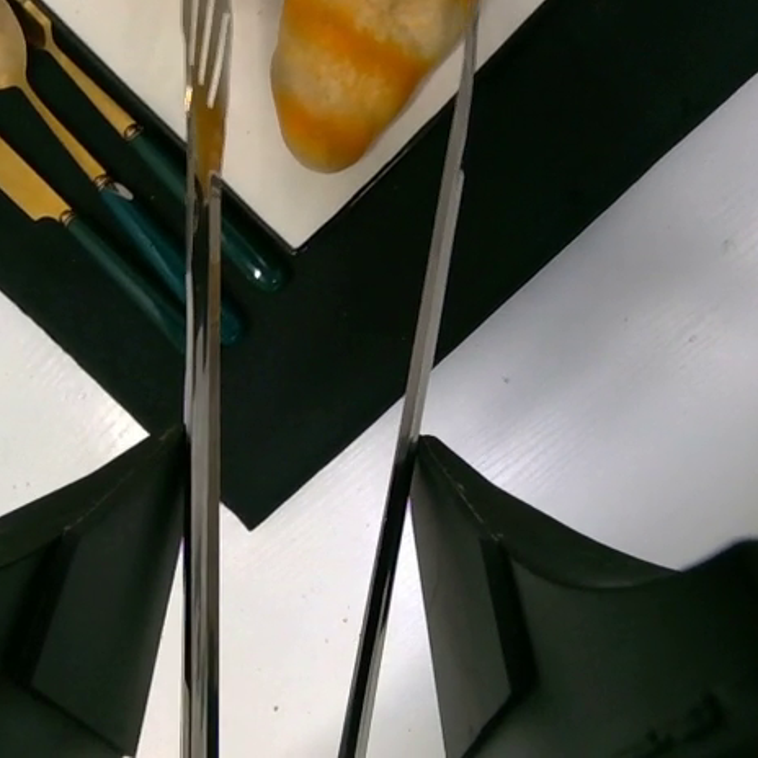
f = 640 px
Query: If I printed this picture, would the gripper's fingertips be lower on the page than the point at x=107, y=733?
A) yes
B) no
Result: B)
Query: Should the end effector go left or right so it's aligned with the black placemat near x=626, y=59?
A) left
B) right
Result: B)
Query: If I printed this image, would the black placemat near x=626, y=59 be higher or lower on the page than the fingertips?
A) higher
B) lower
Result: A)
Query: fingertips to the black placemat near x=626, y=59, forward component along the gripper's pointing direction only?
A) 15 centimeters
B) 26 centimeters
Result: A)
